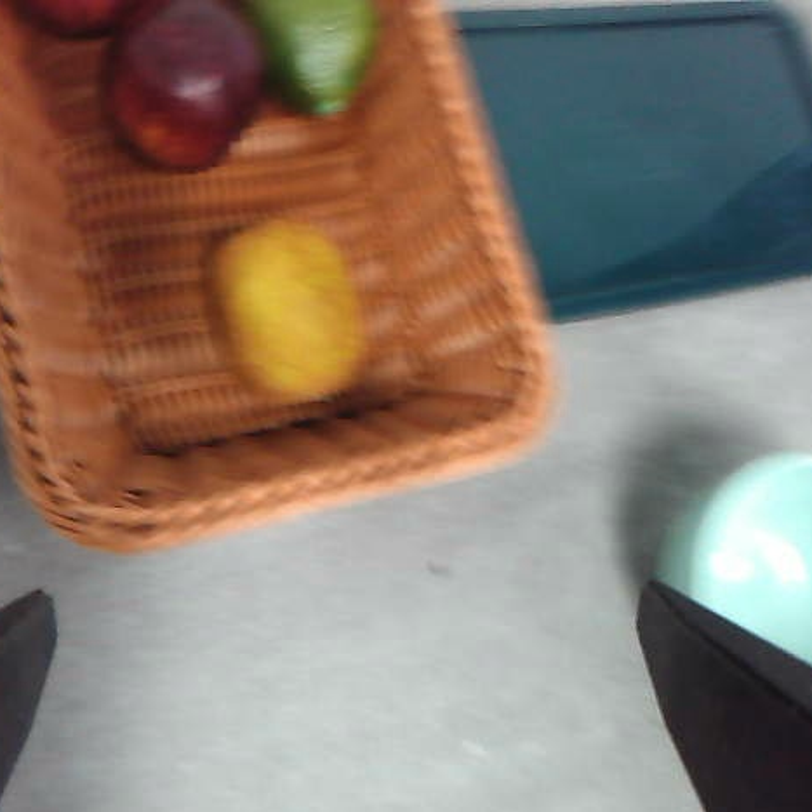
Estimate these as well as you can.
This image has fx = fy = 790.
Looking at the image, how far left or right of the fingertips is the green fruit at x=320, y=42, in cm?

1.3 cm left.

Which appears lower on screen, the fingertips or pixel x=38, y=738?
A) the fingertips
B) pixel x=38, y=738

B

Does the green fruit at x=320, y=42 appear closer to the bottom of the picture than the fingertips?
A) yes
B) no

B

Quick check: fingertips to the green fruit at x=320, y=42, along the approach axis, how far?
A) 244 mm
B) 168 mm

A

